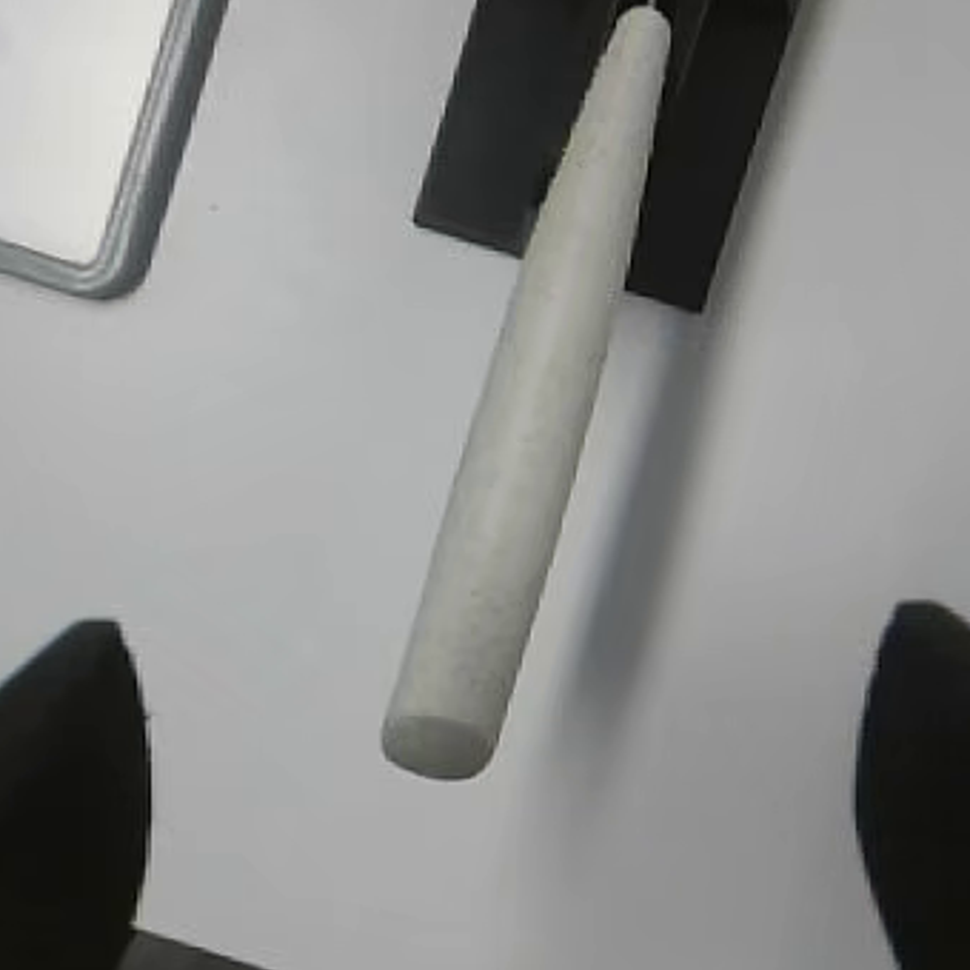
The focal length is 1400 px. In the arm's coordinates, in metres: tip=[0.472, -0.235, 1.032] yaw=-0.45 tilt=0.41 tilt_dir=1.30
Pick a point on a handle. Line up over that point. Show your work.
Handle: pixel (500, 529)
Spot straight below the gripper: (545, 580)
Offset right in the image ≈ -0.007 m
Offset up in the image ≈ 0.009 m
Image right, in the arm's axes = (cos(yaw), sin(yaw)) = (cos(-0.45), sin(-0.45)) = (0.900, -0.435)
Image up, in the arm's axes = (-sin(yaw), cos(yaw)) = (0.435, 0.900)
Move = offset right · image right + offset up · image up = -0.007 · (0.900, -0.435) + 0.009 · (0.435, 0.900) = (-0.002, 0.011) m
Goal = tip + move = (0.472, -0.235) + (-0.002, 0.011) = (0.470, -0.224) m
Distance to move = √((-0.002)² + 0.011²) = 0.011 m
Already lined up (within 0.02 m)? 0.011 < 0.02, so yes
